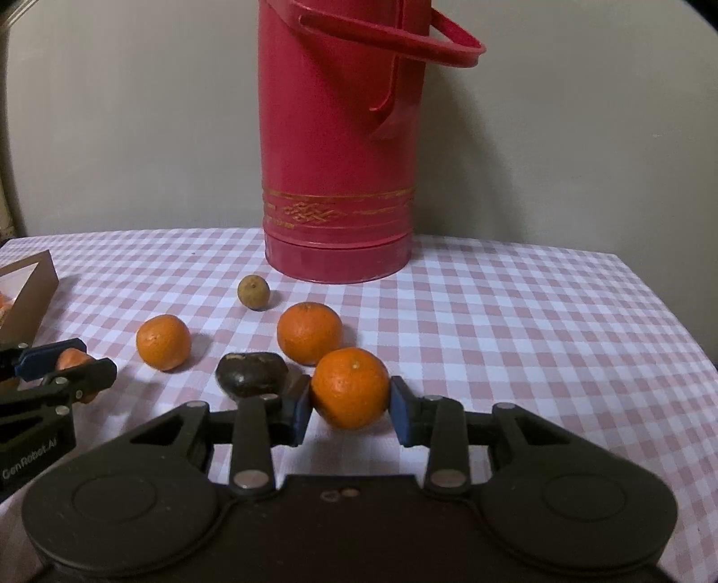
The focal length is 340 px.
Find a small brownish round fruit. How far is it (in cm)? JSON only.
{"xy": [254, 293], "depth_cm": 24.8}
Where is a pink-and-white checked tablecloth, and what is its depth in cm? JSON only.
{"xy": [516, 341], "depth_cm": 23.1}
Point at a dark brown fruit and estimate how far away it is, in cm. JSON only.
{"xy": [251, 375], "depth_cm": 16.5}
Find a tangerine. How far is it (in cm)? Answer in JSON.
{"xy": [351, 388], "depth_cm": 12.5}
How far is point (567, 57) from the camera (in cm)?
25.6
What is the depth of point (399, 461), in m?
0.154
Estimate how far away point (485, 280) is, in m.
0.303
